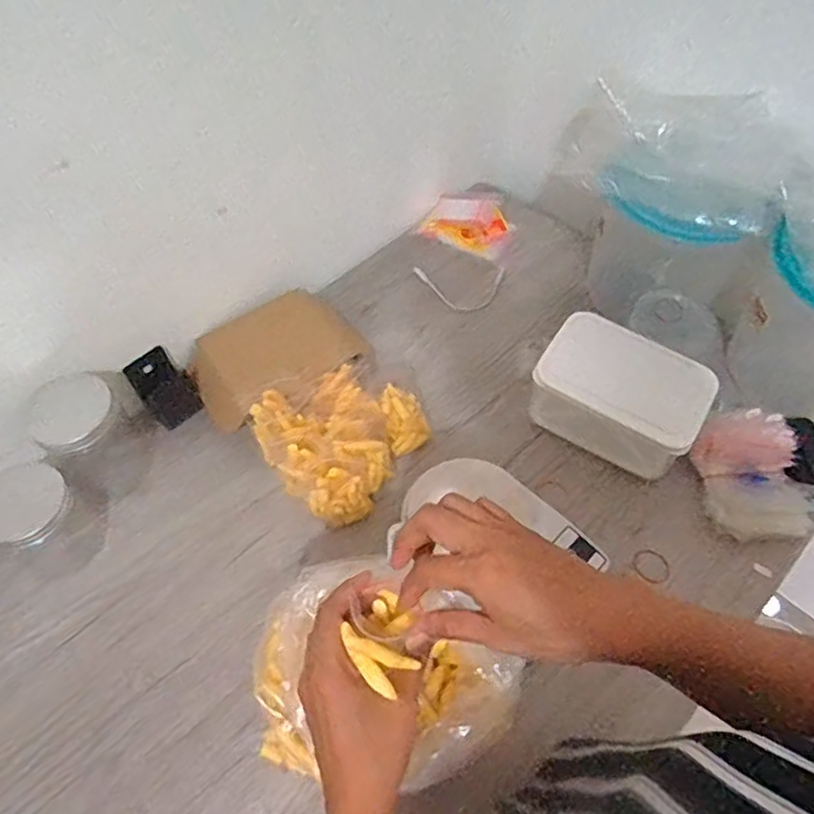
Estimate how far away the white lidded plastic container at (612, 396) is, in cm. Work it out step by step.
Edges: (541, 354), (699, 433)
Real span: about 21.1 cm
Span in the image = sqrt((699 - 541)^2 + (433 - 354)^2) = 177 px
Focal length: about 630 px
Distance from the camera = focal length * real span / span in the image = 630 * 21.1 / 177 = 75.1 cm
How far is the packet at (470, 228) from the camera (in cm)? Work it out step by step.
Edges: (436, 203), (511, 233)
Real span: about 12.5 cm
Span in the image = sqrt((511 - 436)^2 + (233 - 203)^2) = 81 px
Distance from the camera = focal length * real span / span in the image = 630 * 12.5 / 81 = 97.2 cm
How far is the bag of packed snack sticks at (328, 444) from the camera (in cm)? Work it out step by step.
Edges: (262, 392), (382, 488)
Real span: about 17.8 cm
Span in the image = sqrt((382 - 262)^2 + (488 - 392)^2) = 154 px
Distance from the camera = focal length * real span / span in the image = 630 * 17.8 / 154 = 72.8 cm
